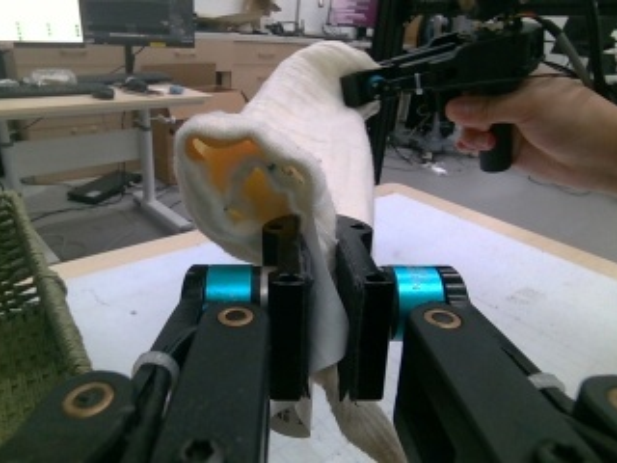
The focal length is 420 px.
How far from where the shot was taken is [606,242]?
2.286 metres

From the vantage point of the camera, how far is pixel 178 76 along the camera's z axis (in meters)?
2.481

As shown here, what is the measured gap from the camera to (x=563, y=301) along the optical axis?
49.1cm

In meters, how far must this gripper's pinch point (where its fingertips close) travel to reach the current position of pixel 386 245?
0.473

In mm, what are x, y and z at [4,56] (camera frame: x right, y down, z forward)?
(-1099, -633, 1402)

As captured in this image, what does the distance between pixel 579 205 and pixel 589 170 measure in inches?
112.37

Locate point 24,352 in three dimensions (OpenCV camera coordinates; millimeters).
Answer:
(-231, 98, 318)

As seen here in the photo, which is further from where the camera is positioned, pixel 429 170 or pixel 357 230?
pixel 429 170

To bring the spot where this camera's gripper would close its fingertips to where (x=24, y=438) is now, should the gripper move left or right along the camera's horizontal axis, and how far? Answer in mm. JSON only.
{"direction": "left", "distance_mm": 35}

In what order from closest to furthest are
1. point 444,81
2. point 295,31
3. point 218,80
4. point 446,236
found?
point 444,81 → point 446,236 → point 218,80 → point 295,31

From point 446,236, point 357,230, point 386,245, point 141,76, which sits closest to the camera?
point 357,230

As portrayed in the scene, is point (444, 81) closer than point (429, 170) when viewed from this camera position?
Yes

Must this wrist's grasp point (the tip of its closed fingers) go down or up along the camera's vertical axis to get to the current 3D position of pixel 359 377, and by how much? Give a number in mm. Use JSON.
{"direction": "down", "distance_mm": 24}

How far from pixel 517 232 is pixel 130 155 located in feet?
5.627

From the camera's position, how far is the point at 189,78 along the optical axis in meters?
2.539

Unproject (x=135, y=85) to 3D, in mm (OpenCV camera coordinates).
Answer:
(-672, -567, 1562)

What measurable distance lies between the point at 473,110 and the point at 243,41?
2.755 m

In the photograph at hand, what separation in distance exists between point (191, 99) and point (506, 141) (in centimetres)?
141.7

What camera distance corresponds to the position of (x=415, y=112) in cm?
396.1

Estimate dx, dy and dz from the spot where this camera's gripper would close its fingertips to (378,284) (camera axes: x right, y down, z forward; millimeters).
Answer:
(13, 4, -30)

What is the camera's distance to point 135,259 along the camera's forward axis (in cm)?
47.9

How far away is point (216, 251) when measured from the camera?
51.4 centimetres

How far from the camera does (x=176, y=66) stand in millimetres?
2452

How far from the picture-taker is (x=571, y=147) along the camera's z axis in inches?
11.89

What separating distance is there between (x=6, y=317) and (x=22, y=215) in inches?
4.66

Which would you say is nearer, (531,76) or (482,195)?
(531,76)

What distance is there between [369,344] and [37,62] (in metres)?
2.364
